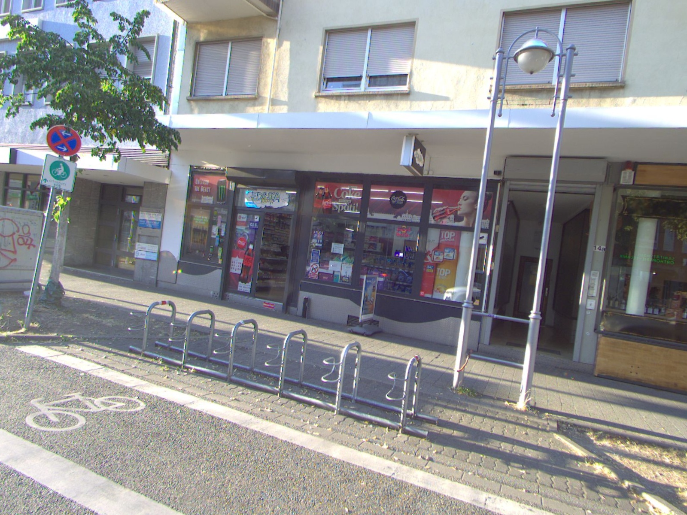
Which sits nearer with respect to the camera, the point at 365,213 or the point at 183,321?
the point at 183,321

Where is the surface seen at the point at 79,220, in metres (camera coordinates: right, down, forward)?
(-8.36, -1.11, 13.83)

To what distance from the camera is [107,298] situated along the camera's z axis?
9.47 metres

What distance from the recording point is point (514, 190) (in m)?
7.99

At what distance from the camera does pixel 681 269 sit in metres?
14.8

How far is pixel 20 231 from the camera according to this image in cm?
889

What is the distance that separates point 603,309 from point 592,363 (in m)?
0.95

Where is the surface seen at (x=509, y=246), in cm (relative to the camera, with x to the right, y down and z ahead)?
(434, -26, 1090)

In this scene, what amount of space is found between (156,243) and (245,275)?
308cm

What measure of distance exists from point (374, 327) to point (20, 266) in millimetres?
7338

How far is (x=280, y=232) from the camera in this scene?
52.6 feet

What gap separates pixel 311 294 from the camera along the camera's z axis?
9.78 metres

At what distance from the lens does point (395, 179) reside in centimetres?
897

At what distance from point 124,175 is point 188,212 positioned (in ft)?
5.65

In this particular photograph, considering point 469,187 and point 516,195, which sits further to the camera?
point 516,195

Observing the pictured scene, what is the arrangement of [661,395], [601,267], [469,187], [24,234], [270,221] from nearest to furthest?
[661,395]
[601,267]
[469,187]
[24,234]
[270,221]

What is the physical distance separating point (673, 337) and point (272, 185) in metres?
8.41

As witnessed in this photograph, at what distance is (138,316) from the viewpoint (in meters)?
7.86

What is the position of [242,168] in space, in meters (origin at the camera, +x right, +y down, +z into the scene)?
(-2.53, -2.16, 10.81)

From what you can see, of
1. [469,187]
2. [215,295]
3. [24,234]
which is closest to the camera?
[469,187]

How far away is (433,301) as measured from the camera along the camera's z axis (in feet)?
28.1

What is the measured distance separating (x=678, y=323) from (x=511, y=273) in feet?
17.3

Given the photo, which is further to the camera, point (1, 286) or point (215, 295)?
point (215, 295)
